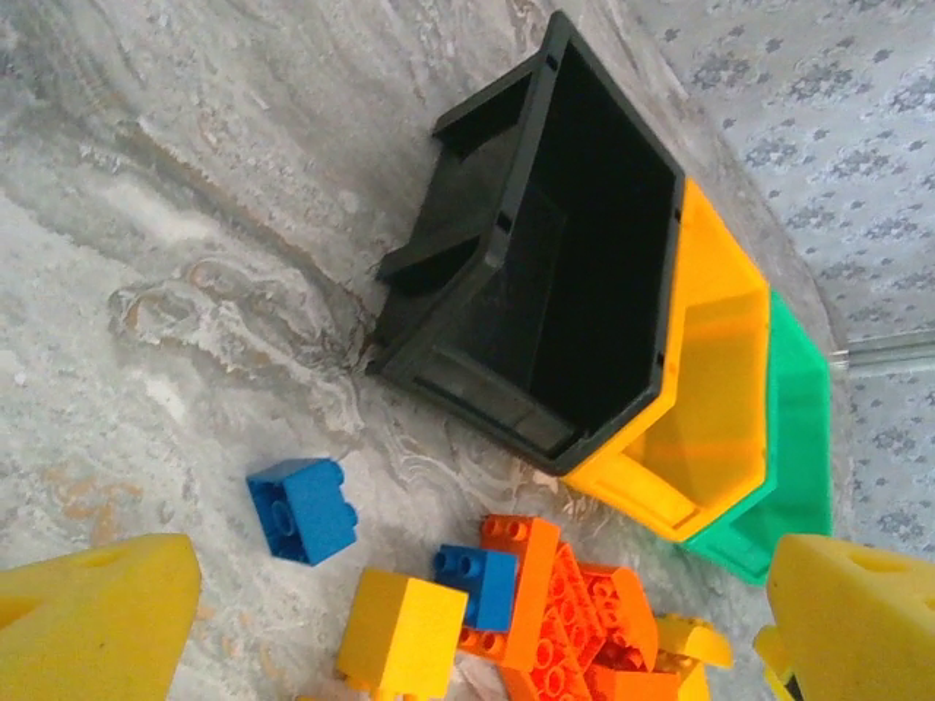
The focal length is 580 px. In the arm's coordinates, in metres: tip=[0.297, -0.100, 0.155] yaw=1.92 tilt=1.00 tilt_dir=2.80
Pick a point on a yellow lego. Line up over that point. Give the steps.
Yellow lego: pixel (403, 624)
Spot straight below the gripper: (187, 533)
Gap right in the picture: about 0.070 m
Gap up in the picture: about -0.034 m
Picture right, in the arm's axes = (cos(yaw), sin(yaw)) = (cos(1.92), sin(1.92)) = (-0.342, 0.940)
Picture up, in the arm's axes = (-sin(yaw), cos(yaw)) = (-0.940, -0.342)
Move = gap right * picture right + gap up * picture up = 0.070 * (-0.342, 0.940) + (-0.034) * (-0.940, -0.342) = (0.008, 0.077) m
New position = tip + move = (0.297, -0.100) + (0.008, 0.077) = (0.305, -0.023) m
Distance to move = sqrt(0.008^2 + 0.077^2) = 0.077 m
Lined up to begin with (within 0.02 m)? 0.077 >= 0.02, so no
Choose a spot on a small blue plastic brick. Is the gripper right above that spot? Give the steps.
Small blue plastic brick: pixel (307, 517)
Spot straight below the gripper: (187, 533)
Gap right in the picture: about 0.027 m
Gap up in the picture: about 0.005 m
Picture right, in the arm's axes = (cos(yaw), sin(yaw)) = (cos(1.92), sin(1.92)) = (-0.342, 0.940)
Picture up, in the arm's axes = (-sin(yaw), cos(yaw)) = (-0.940, -0.342)
Move = gap right * picture right + gap up * picture up = 0.027 * (-0.342, 0.940) + 0.005 * (-0.940, -0.342) = (-0.014, 0.024) m
New position = tip + move = (0.297, -0.100) + (-0.014, 0.024) = (0.283, -0.076) m
Distance to move = sqrt((-0.014)^2 + 0.024^2) = 0.028 m
Lined up (within 0.02 m)? 0.028 >= 0.02, so no
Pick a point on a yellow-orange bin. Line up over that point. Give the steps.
Yellow-orange bin: pixel (690, 456)
Spot straight below the gripper: (187, 533)
Gap right in the picture: about 0.281 m
Gap up in the picture: about 0.038 m
Picture right, in the arm's axes = (cos(yaw), sin(yaw)) = (cos(1.92), sin(1.92)) = (-0.342, 0.940)
Picture up, in the arm's axes = (-sin(yaw), cos(yaw)) = (-0.940, -0.342)
Move = gap right * picture right + gap up * picture up = 0.281 * (-0.342, 0.940) + 0.038 * (-0.940, -0.342) = (-0.132, 0.251) m
New position = tip + move = (0.297, -0.100) + (-0.132, 0.251) = (0.165, 0.151) m
Distance to move = sqrt((-0.132)^2 + 0.251^2) = 0.284 m
Lined up to begin with (within 0.02 m)? 0.284 >= 0.02, so no
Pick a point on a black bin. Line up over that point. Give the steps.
Black bin: pixel (523, 320)
Spot straight below the gripper: (187, 533)
Gap right in the picture: about 0.163 m
Gap up in the picture: about 0.109 m
Picture right, in the arm's axes = (cos(yaw), sin(yaw)) = (cos(1.92), sin(1.92)) = (-0.342, 0.940)
Picture up, in the arm's axes = (-sin(yaw), cos(yaw)) = (-0.940, -0.342)
Move = gap right * picture right + gap up * picture up = 0.163 * (-0.342, 0.940) + 0.109 * (-0.940, -0.342) = (-0.158, 0.116) m
New position = tip + move = (0.297, -0.100) + (-0.158, 0.116) = (0.139, 0.016) m
Distance to move = sqrt((-0.158)^2 + 0.116^2) = 0.196 m
Lined up to begin with (within 0.02 m)? 0.196 >= 0.02, so no
